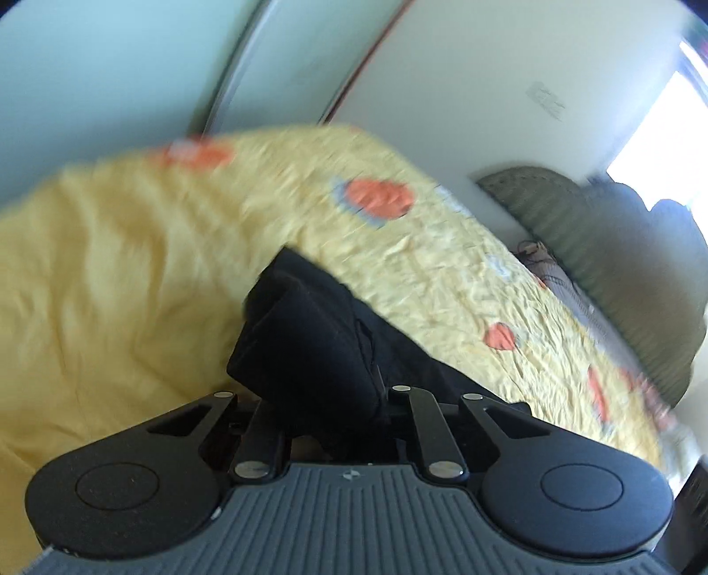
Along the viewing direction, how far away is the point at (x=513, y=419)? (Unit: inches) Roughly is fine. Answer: The camera is 3 inches from the point at (x=513, y=419).
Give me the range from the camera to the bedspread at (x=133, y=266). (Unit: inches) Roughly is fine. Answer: 7 inches from the camera.
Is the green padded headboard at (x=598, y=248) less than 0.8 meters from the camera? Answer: no
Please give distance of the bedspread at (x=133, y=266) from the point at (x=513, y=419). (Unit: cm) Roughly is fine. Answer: Somewhere around 22 centimeters.
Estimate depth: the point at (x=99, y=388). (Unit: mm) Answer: Looks like 126 millimeters.
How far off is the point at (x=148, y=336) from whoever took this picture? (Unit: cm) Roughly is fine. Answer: The camera is 16 centimeters from the point at (x=148, y=336).
